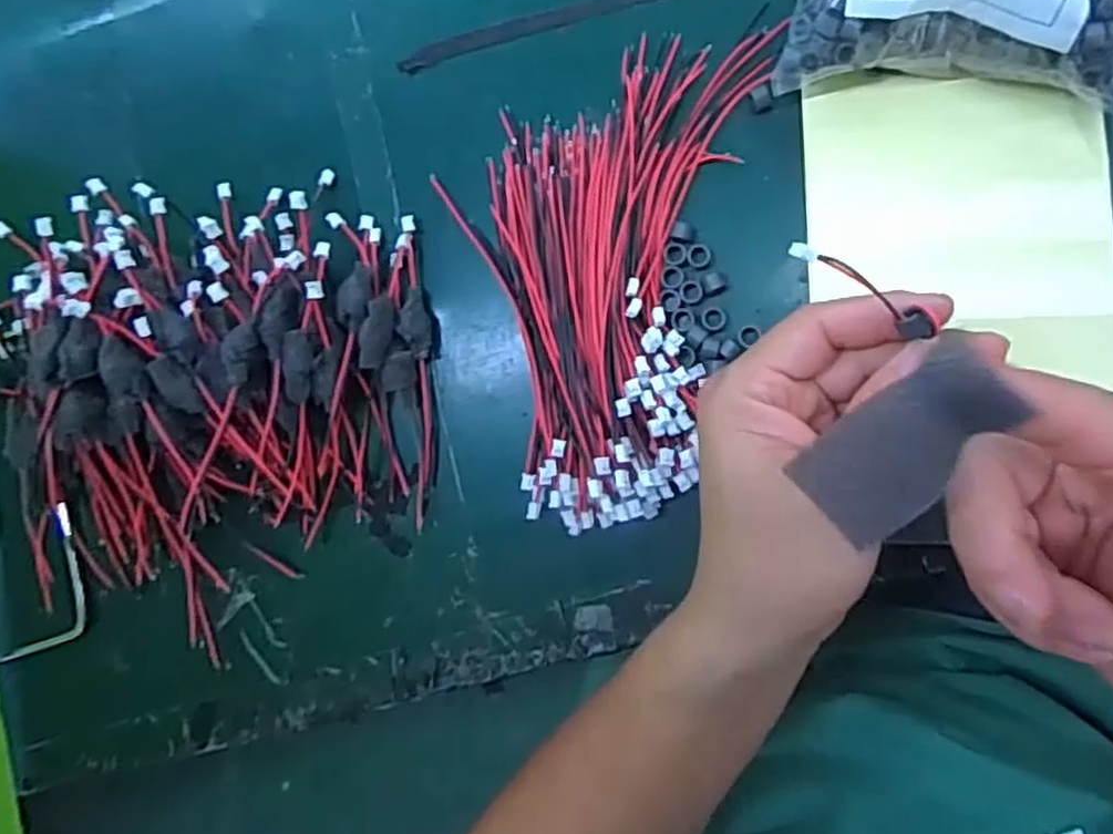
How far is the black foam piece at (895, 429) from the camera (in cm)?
19.3
